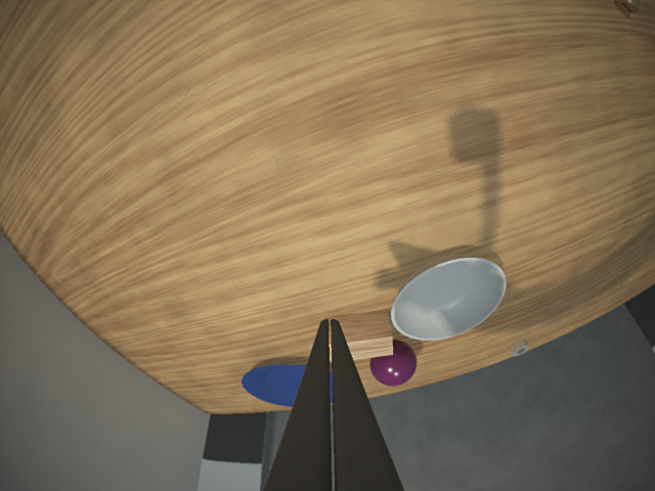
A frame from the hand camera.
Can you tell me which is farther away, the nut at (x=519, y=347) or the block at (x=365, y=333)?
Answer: The nut
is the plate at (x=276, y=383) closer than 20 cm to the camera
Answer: No
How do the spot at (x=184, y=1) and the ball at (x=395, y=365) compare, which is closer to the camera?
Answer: The spot at (x=184, y=1)
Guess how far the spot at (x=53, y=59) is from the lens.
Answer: About 13.0 cm
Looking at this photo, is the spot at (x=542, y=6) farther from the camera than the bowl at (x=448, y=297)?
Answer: No
